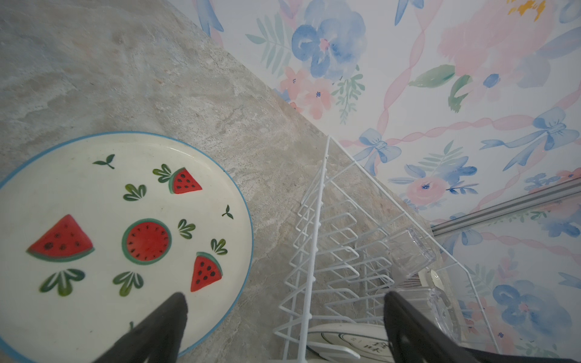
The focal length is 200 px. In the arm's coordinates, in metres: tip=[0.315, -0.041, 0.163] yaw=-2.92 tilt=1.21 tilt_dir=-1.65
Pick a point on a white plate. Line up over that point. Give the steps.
White plate: pixel (71, 299)
Going straight down, the gripper lands at: (186, 327)
Gap right in the picture ≈ -0.088 m
Gap up in the picture ≈ 0.014 m
Picture right, in the arm's axes = (cos(yaw), sin(yaw)) = (cos(-2.92), sin(-2.92)) = (-0.976, -0.220)
Picture up, in the arm's axes = (-sin(yaw), cos(yaw)) = (0.220, -0.976)
Move = gap right × picture right + gap up × picture up = -0.088 × (-0.976, -0.220) + 0.014 × (0.220, -0.976) = (0.089, 0.006) m
Target = tip + move = (0.315, -0.041) + (0.089, 0.006) = (0.404, -0.035) m
Distance to move = √(0.089² + 0.006²) = 0.089 m
Already lined up (within 0.02 m)? 0.089 ≥ 0.02, so no
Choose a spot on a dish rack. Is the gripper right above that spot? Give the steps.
Dish rack: pixel (356, 228)
Going straight down, the gripper lands at: (186, 327)
Gap right in the picture ≈ 0.319 m
Gap up in the picture ≈ 0.184 m
Picture right, in the arm's axes = (cos(yaw), sin(yaw)) = (cos(-2.92), sin(-2.92)) = (-0.976, -0.220)
Picture up, in the arm's axes = (-sin(yaw), cos(yaw)) = (0.220, -0.976)
Move = gap right × picture right + gap up × picture up = 0.319 × (-0.976, -0.220) + 0.184 × (0.220, -0.976) = (-0.271, -0.250) m
Target = tip + move = (0.315, -0.041) + (-0.271, -0.250) = (0.044, -0.291) m
Distance to move = √((-0.271)² + (-0.250)²) = 0.369 m
Lined up (within 0.02 m)? 0.369 ≥ 0.02, so no
